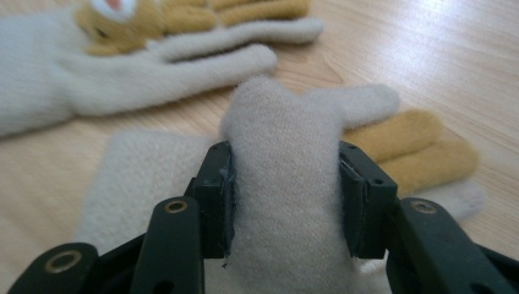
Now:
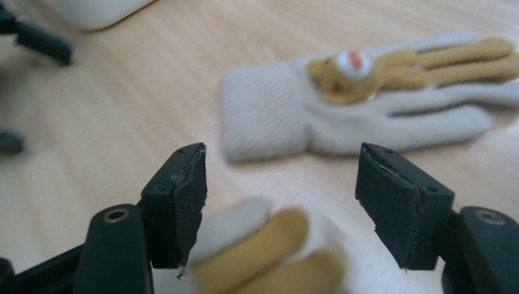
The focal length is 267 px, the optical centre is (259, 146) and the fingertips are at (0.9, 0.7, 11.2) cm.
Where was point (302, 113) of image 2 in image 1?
[53, 69]
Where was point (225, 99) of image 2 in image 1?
out of view
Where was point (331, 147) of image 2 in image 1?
[95, 107]
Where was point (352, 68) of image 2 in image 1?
[110, 9]
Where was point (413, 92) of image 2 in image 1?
[198, 34]
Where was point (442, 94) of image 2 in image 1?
[227, 34]
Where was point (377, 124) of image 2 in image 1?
[151, 73]
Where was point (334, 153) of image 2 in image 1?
[102, 113]
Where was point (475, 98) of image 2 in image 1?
[261, 36]
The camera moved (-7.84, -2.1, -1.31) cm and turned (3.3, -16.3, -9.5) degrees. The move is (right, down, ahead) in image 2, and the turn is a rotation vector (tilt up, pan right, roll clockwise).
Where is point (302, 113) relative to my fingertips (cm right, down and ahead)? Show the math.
Match in image 1: (53, 69)
Lens distortion: small
Corrected for the turn = (53, 69) rotated by (-3.3, 16.3, 9.5) degrees = (168, 73)
Shift in x = 168 − 302 = -134 px
Pixels from centre = 168 − 259 = -91 px
Depth = (focal length × move right − pixels from centre × move ahead) ÷ shift = (267 × (-7.84) − (-91) × (-1.31)) ÷ (-134) = (-2093.28 − 119.21) ÷ (-134) = -2212.49 ÷ (-134) = 16.5 cm
Right of the camera = (x − centre x) × depth ÷ focal length = (302 − 259) × 16.5 ÷ 267 = 2.7 cm
Down from the camera = (y − centre y) × depth ÷ focal length = (113 − 146) × 16.5 ÷ 267 = -2.0 cm
From the fingertips = (right, down, depth) − fingertips = (2.7, -2.0, 16.5) − (0.9, 0.7, 11.2) = (1.8, -2.7, 5.3) cm
Would the fingertips close on that exact spot? no
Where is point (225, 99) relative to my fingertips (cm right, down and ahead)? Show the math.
Match in image 1: out of view, so can't triangulate
Depth by eye ≈ 17.6 cm
Right of the camera = (x − centre x) × depth ÷ focal length = (225 − 259) × 17.6 ÷ 267 = -2.2 cm
Down from the camera = (y − centre y) × depth ÷ focal length = (99 − 146) × 17.6 ÷ 267 = -3.1 cm
From the fingertips = (right, down, depth) − fingertips = (-2.2, -3.1, 17.6) − (0.9, 0.7, 11.2) = (-3.1, -3.8, 6.4) cm
Would the fingertips close on that exact spot? no
